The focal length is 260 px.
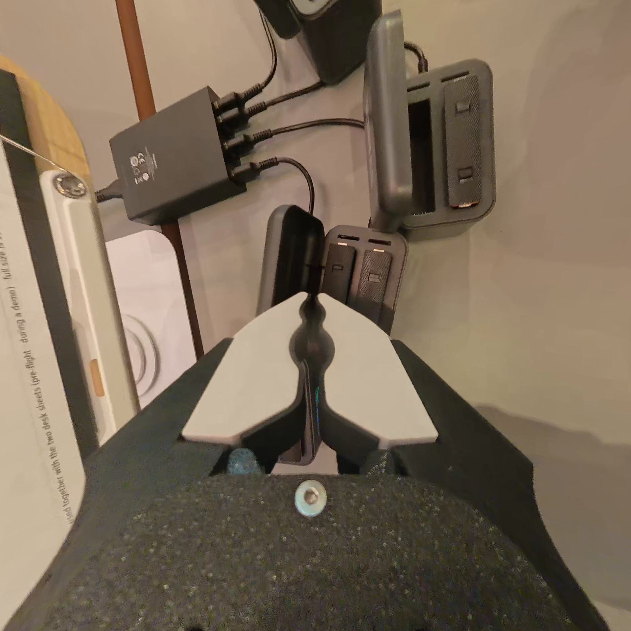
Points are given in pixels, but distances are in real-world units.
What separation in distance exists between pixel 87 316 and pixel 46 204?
0.060 m

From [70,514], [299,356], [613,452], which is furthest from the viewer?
[613,452]

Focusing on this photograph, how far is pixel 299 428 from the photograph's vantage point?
7.6 cm

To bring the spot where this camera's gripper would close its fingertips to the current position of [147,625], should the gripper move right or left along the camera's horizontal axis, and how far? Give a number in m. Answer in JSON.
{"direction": "left", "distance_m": 0.022}

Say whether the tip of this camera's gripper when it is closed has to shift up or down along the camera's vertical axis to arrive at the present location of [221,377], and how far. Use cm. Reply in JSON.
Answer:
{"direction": "down", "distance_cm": 2.8}

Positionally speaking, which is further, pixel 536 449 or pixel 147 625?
pixel 536 449

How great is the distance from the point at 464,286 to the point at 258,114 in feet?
0.666

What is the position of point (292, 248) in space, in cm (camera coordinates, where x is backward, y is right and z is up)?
(-13.5, -1.2, 3.4)

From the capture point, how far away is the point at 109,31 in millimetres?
237

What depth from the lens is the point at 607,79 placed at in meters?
0.149

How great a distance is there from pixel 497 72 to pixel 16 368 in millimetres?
304

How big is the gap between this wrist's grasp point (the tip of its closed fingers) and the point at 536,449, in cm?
18.3

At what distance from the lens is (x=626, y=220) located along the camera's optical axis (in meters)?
0.153

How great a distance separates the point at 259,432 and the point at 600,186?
0.227 m

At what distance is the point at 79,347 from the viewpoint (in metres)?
0.133

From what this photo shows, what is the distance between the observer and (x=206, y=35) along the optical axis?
21.2 cm

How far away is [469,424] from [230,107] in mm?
247

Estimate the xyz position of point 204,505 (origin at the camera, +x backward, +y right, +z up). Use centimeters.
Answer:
(-4.8, -2.0, -3.4)

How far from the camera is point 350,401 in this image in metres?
0.072

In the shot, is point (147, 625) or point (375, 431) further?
point (375, 431)

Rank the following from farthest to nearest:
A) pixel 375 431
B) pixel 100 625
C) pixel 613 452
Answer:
pixel 613 452 → pixel 375 431 → pixel 100 625

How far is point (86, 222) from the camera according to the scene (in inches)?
5.04

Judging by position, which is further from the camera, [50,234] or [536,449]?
[536,449]

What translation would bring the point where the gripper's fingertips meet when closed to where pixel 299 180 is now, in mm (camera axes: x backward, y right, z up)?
(-61, -11, 95)

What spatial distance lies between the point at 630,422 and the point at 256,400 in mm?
232

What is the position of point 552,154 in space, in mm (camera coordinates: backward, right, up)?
(-160, 143, 97)

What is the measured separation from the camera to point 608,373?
16.3 cm
